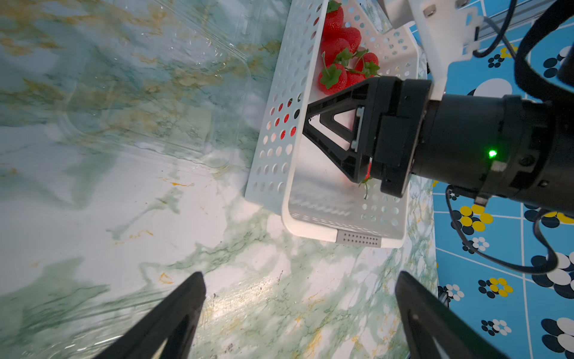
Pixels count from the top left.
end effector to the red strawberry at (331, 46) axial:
25 cm
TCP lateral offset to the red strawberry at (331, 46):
5 cm right
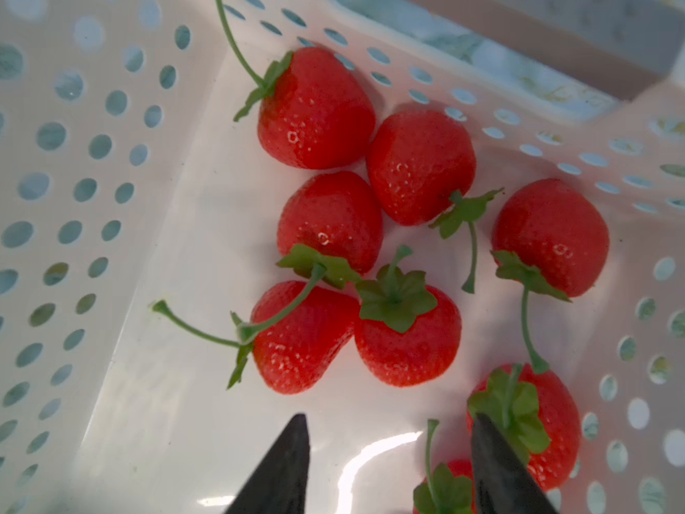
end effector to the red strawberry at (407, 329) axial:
3 cm
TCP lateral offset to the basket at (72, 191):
10 cm left
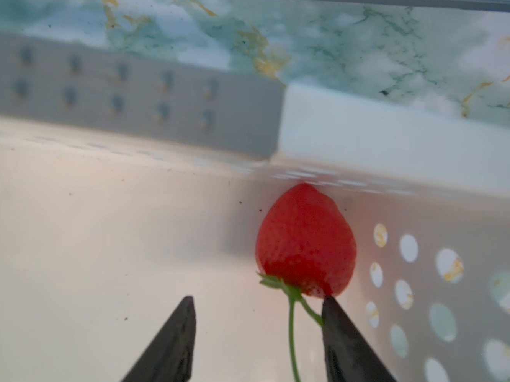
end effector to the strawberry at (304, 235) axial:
1 cm
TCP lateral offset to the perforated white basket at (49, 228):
9 cm left
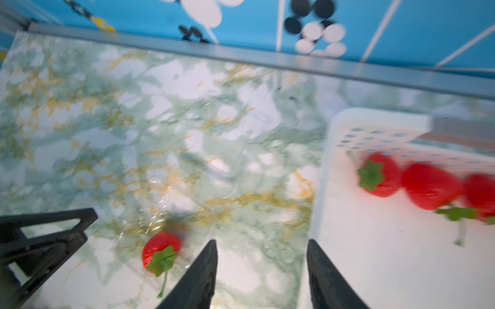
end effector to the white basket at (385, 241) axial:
6 cm
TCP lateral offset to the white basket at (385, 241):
13 cm right
